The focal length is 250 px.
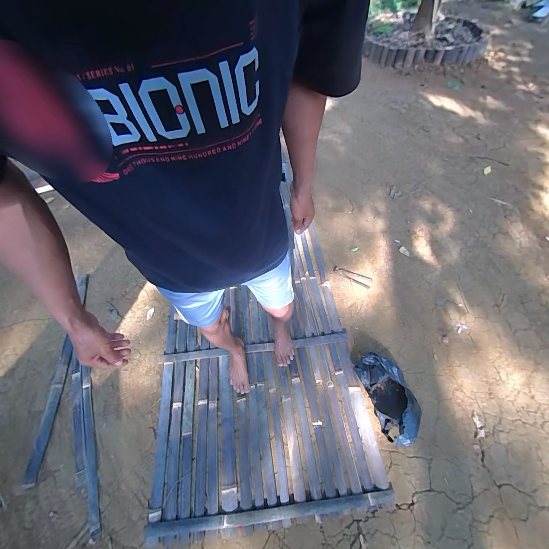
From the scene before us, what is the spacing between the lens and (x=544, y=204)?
1711 mm

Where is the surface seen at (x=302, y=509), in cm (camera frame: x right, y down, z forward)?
(9.9, 82.9, 87.7)

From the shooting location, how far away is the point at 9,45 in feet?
0.43

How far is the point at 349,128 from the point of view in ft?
7.42

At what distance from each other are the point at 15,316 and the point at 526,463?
227.6 cm

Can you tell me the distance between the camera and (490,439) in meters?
0.98

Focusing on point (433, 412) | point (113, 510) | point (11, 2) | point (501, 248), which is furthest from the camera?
point (501, 248)

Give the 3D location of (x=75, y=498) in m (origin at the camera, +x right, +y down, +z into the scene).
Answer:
(-0.719, 0.809, 0.899)

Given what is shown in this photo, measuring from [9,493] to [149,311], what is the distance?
78.4 centimetres

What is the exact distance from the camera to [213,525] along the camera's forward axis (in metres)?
0.85

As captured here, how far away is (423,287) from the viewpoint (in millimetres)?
1383

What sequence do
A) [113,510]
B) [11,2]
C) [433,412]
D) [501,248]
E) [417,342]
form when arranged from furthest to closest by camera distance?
[501,248] > [417,342] > [433,412] > [113,510] > [11,2]

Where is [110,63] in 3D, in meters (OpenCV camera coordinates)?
(-0.099, -0.127, 0.150)

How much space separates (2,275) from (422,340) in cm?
220.1

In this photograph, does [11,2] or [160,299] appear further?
[160,299]

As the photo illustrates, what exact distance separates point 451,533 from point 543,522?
0.31 meters

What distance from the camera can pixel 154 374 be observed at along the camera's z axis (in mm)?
1130

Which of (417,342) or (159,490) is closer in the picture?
(159,490)

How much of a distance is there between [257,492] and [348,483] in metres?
0.33

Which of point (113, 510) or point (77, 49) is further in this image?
point (113, 510)

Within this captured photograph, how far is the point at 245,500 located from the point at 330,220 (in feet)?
4.89

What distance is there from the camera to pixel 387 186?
1.82 meters

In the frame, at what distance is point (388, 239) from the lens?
62.02 inches
